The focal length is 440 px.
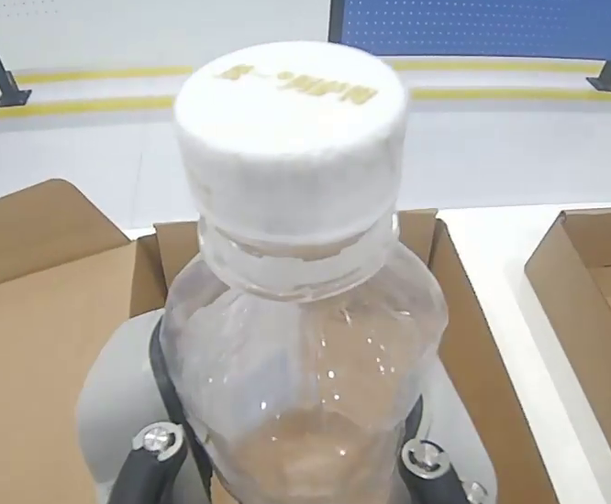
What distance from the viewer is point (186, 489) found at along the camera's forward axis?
0.08 m

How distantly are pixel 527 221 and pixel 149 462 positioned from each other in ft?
1.44

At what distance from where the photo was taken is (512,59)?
239.4 cm

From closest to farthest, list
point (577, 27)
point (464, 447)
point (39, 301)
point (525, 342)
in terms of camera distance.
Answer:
point (464, 447), point (39, 301), point (525, 342), point (577, 27)

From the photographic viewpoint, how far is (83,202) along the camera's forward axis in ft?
0.95

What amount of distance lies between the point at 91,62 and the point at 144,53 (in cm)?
24.3

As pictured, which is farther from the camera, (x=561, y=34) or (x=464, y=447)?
(x=561, y=34)

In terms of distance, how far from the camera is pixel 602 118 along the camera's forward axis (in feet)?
7.17

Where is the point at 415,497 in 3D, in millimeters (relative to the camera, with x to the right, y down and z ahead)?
(22, 48, 79)

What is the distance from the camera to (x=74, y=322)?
0.27m

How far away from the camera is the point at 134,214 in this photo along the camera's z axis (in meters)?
1.61

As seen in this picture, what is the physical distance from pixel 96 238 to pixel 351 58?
0.870 feet

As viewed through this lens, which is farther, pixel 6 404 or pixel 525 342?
pixel 525 342

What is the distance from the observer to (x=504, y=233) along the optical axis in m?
0.43

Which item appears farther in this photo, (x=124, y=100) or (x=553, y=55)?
(x=553, y=55)

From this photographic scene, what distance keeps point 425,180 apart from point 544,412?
1.56 m

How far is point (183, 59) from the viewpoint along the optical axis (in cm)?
217.7

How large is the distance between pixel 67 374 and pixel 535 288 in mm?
362

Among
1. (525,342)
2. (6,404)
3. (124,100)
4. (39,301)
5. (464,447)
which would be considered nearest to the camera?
(464,447)

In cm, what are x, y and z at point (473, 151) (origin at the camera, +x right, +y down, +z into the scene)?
(69.7, -41.0, 194.4)

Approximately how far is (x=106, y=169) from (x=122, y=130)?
0.819ft

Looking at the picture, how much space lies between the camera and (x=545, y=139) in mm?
2031

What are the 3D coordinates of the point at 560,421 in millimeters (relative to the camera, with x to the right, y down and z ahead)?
(183, 119, 297)
